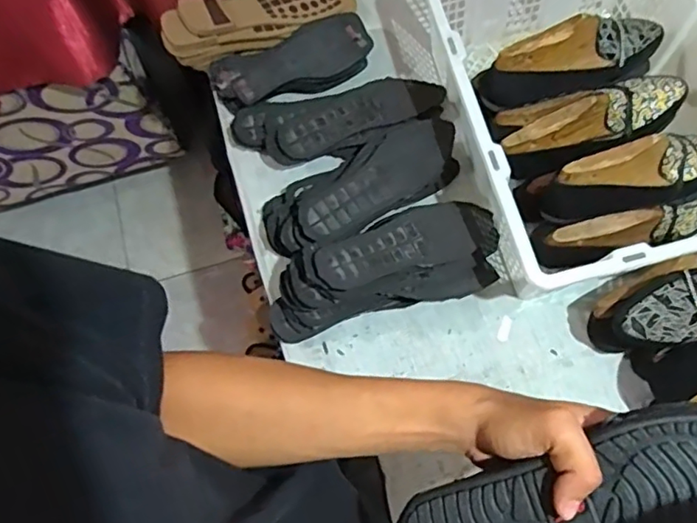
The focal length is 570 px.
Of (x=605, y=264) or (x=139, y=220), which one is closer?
(x=605, y=264)

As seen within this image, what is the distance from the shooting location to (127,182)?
5.445 feet

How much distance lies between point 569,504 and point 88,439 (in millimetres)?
250

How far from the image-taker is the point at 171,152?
148.0 centimetres

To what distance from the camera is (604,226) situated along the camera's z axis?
66.6 centimetres

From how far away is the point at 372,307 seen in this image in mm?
739

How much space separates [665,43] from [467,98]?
325mm

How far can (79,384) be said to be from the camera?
0.872 ft

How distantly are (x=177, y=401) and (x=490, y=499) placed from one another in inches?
8.21

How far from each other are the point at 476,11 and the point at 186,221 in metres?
0.985

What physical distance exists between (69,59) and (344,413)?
2.957 feet

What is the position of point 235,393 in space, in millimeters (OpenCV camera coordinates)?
(-73, 88, 391)

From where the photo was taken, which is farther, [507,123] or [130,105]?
[130,105]

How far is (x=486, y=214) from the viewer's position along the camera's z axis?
730mm

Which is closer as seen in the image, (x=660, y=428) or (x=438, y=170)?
(x=660, y=428)

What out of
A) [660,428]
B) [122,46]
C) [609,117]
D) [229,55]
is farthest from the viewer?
[122,46]

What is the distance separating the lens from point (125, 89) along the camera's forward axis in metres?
1.193

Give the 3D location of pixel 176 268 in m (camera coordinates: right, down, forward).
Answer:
(-0.445, 0.020, 1.569)

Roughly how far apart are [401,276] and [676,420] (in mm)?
390

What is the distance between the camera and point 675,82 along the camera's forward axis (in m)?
0.686

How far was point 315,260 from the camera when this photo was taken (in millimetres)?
638

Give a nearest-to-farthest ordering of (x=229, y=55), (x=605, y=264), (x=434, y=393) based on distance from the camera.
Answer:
(x=434, y=393) < (x=605, y=264) < (x=229, y=55)

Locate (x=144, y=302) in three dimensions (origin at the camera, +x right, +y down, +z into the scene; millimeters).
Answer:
(-126, 26, 375)
